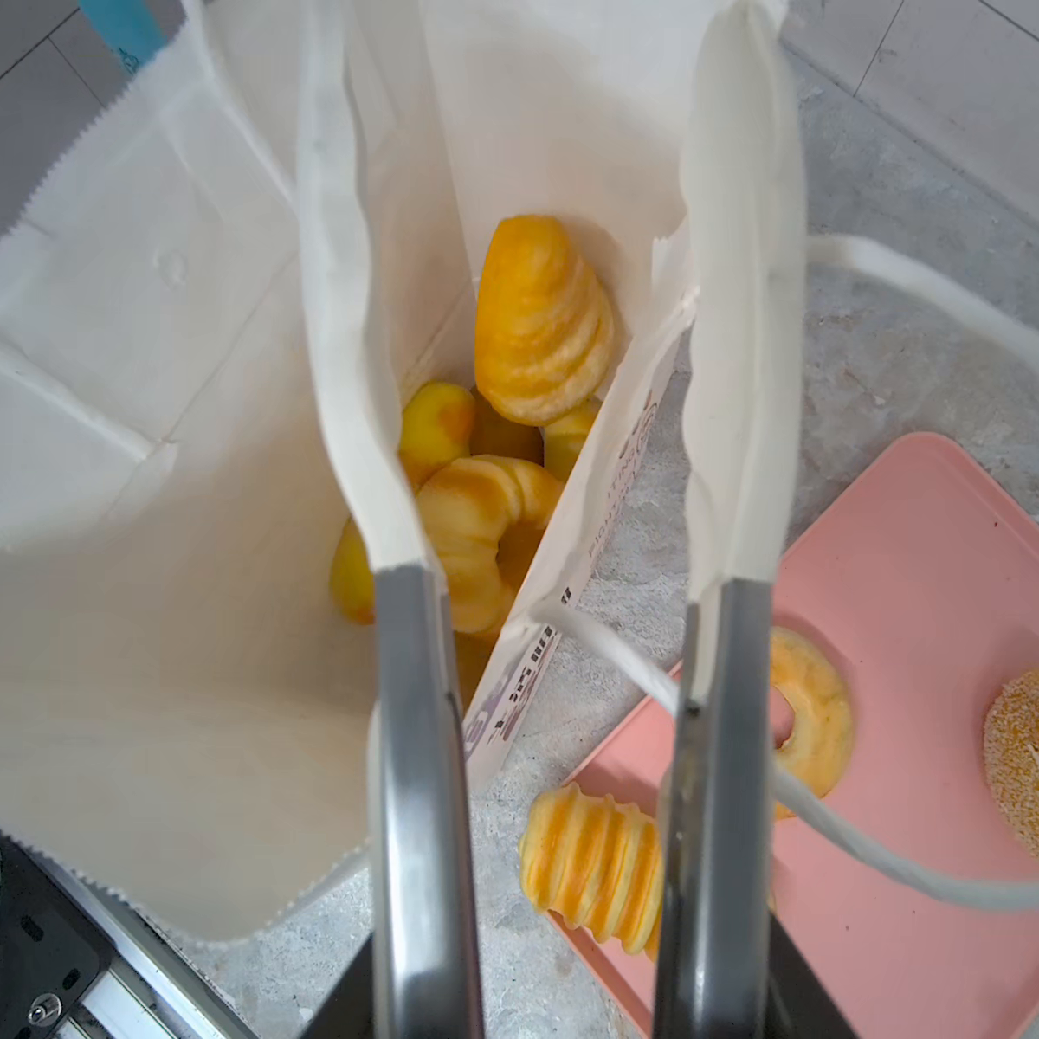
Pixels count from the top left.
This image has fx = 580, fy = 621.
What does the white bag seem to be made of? The white bag seems to be made of paper.
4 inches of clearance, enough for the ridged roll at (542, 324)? Yes
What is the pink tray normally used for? It is normally used for holding, serving or carrying things such as food.
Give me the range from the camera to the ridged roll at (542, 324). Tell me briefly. Somewhere near 8.7 inches.
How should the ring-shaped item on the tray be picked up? Grip it gently across one side of the ring, so that it isn't squashed.
